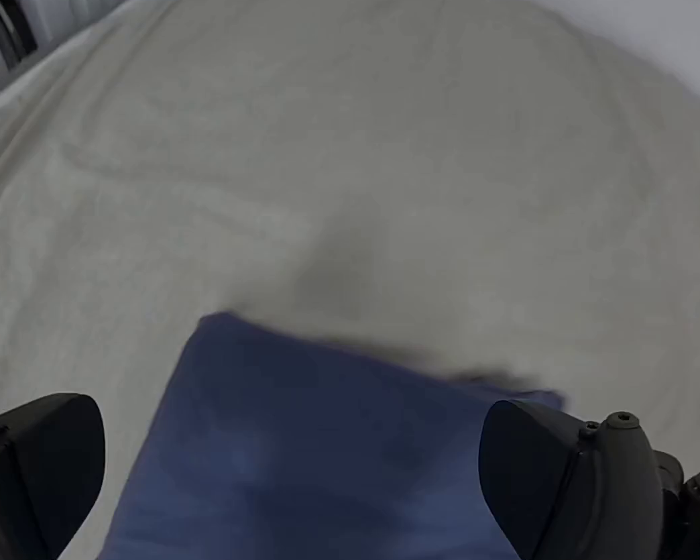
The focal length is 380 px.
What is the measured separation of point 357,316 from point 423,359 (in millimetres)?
51

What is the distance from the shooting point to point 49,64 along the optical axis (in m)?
0.338

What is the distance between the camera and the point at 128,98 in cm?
31.7

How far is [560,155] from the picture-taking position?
36.2 centimetres

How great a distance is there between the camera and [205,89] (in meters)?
0.334

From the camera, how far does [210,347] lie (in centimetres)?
19.5

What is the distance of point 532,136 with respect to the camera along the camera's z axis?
369 millimetres

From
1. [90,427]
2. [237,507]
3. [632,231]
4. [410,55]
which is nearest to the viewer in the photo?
[90,427]

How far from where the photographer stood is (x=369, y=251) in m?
0.275

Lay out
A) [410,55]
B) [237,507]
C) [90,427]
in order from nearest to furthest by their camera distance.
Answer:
[90,427]
[237,507]
[410,55]

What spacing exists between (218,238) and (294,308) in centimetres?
7.6

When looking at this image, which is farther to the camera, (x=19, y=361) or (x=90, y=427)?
(x=19, y=361)

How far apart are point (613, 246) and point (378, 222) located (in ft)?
0.762

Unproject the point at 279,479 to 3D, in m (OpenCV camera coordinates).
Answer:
(-0.033, 0.106, 0.184)

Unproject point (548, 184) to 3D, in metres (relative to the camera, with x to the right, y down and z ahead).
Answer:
(0.196, -0.086, 0.336)

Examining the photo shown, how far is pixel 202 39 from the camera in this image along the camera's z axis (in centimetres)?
38.3

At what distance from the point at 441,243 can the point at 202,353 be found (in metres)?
0.187

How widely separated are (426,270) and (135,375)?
0.684ft

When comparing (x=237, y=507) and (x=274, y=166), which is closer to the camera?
(x=237, y=507)

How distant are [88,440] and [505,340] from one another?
0.251 meters

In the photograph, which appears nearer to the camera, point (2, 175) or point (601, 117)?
point (2, 175)

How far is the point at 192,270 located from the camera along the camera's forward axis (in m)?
0.246

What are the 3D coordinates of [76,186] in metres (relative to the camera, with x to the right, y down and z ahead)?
(-0.232, -0.073, 0.260)
